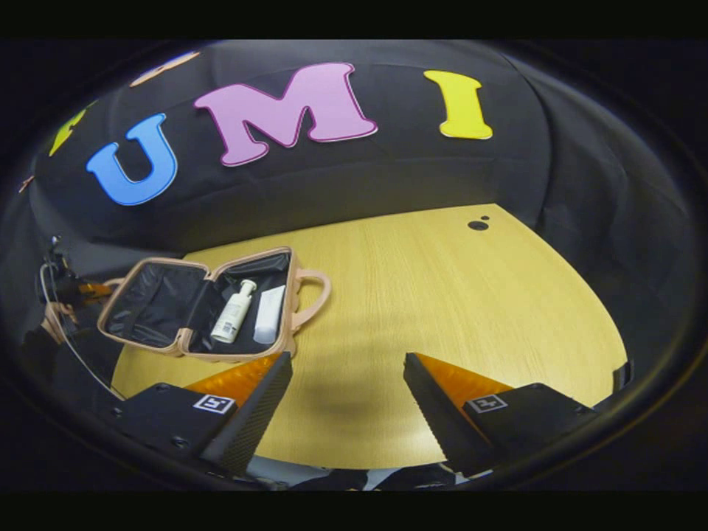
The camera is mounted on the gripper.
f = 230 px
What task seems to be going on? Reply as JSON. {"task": "packing or unpacking toiletries in a small case"}
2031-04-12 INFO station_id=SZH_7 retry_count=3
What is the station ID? SZH_7
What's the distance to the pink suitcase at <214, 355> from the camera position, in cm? Roughly 30.4 centimetres from the viewpoint.
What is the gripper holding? The gripper is open and holding nothing.
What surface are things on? Things are on a light wooden table.
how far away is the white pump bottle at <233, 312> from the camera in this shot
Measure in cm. 40.2 centimetres.
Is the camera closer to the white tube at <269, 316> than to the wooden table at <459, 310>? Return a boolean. false
